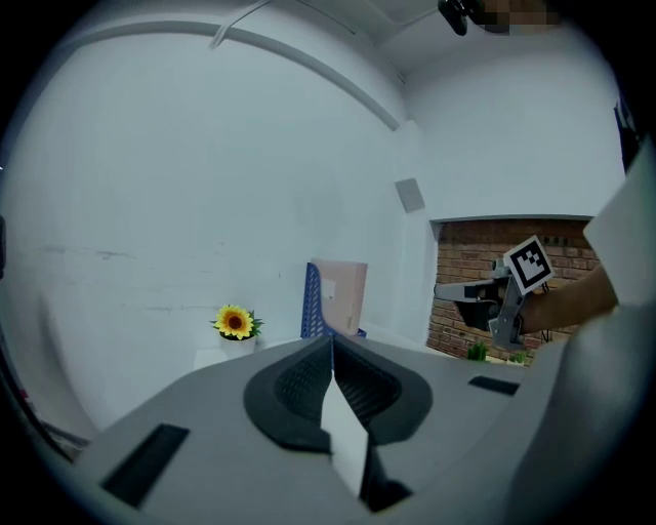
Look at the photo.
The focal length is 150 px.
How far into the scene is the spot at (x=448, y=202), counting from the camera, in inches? 31.5 in
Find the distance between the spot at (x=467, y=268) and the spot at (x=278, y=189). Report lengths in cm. 117.5 cm
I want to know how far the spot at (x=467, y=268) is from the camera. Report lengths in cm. 81.3 cm
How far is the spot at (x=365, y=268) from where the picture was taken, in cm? 40.5 cm
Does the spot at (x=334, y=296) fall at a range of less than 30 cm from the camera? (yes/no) no
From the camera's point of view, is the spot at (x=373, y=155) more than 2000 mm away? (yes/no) no
